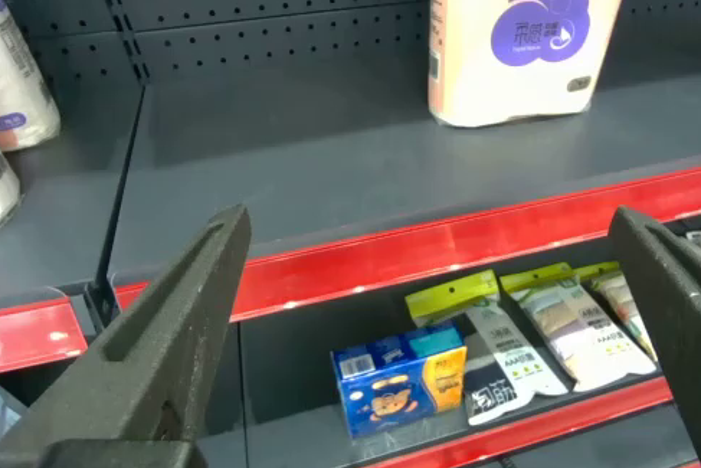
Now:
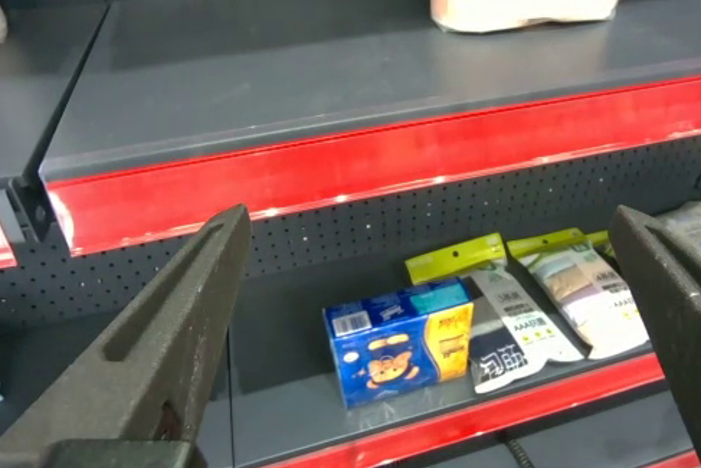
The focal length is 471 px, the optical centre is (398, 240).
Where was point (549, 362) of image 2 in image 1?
[536, 395]
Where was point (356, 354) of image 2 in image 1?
[361, 393]
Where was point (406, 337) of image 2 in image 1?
[406, 377]
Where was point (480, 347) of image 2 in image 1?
[473, 381]
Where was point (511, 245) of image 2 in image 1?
[504, 280]
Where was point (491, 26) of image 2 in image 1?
[483, 122]
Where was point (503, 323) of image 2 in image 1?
[494, 358]
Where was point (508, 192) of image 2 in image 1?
hidden
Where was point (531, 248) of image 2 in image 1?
[523, 283]
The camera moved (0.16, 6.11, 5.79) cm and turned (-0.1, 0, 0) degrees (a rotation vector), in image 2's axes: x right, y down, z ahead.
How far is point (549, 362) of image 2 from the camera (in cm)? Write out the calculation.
In image 1: (536, 395)
Lens distortion: small
With the camera's turn undone = (536, 395) rotated by (0.1, 0, 0) degrees = (536, 394)
Parallax in y = 394 - 362 = 32 px
Pixels from centre = 394 - 240 = 154 px
Depth = (focal length * move down - pixels from centre * move ahead) / parallax = (471 * 6.11 - 154 * 5.79) / 32 = (2877.81 - 891.66) / 32 = 1986.15 / 32 = 62.1 cm
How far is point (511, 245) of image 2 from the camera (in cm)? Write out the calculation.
In image 1: (504, 280)
Lens distortion: small
With the camera's turn undone = (504, 280) rotated by (0.1, 0, 0) degrees = (504, 279)
Parallax in y = 279 - 245 = 34 px
Pixels from centre = 279 - 240 = 39 px
Depth = (focal length * move down - pixels from centre * move ahead) / parallax = (471 * 6.11 - 39 * 5.79) / 34 = (2877.81 - 225.81) / 34 = 2652 / 34 = 78.0 cm
